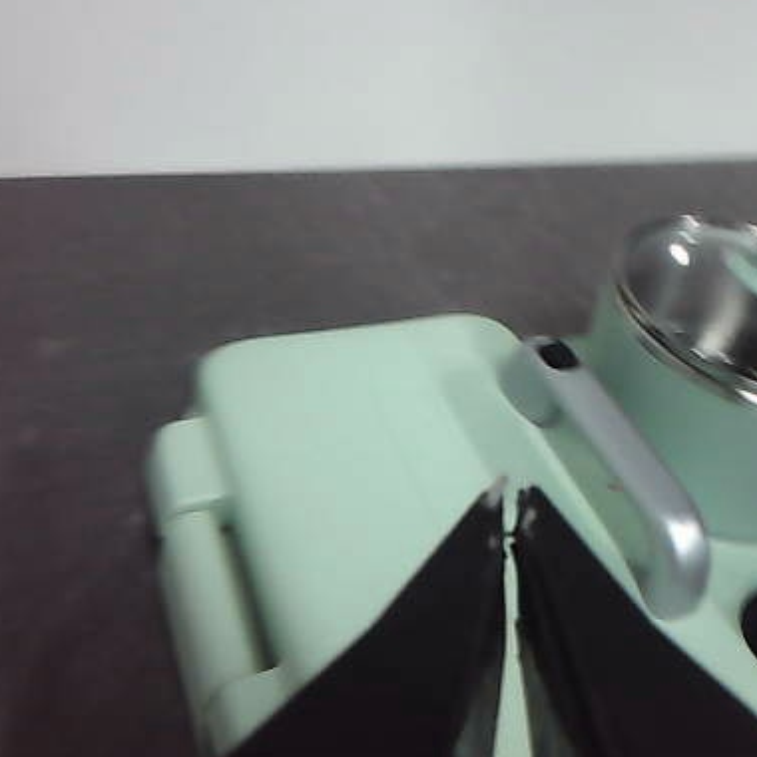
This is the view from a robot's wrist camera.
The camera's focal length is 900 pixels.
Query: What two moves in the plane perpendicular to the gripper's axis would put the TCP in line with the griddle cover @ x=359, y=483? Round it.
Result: The gripper should go 6 centimetres to the left and 13 centimetres down.
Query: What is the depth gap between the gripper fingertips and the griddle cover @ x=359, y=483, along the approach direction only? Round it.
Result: Still 22 centimetres.
